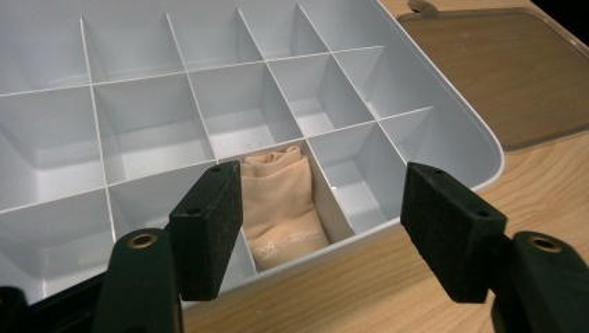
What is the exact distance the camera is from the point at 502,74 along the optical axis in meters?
0.393

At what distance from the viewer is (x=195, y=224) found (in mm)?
68

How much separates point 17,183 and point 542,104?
529mm

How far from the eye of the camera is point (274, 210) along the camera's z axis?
7.64 inches

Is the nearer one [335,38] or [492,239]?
[492,239]

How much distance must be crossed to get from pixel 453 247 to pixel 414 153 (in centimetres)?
21.8

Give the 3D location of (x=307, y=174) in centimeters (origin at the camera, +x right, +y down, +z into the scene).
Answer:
(0.9, 0.5, 20.1)

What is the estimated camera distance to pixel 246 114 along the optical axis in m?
0.277

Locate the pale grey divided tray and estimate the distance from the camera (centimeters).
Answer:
(446, 132), 24.4 centimeters

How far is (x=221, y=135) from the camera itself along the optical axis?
26.1 centimetres

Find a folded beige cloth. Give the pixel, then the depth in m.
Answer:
(282, 201), 0.195 m

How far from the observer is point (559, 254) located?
60 mm

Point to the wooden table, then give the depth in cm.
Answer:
(556, 172), 31.8 cm

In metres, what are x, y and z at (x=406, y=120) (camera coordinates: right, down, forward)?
(0.091, -0.039, 0.247)

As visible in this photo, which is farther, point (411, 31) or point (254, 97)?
point (411, 31)

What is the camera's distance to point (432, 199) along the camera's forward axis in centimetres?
8.4

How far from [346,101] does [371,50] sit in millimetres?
63

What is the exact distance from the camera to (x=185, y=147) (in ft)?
0.812

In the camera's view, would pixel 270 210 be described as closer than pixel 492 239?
No

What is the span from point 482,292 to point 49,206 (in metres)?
0.194
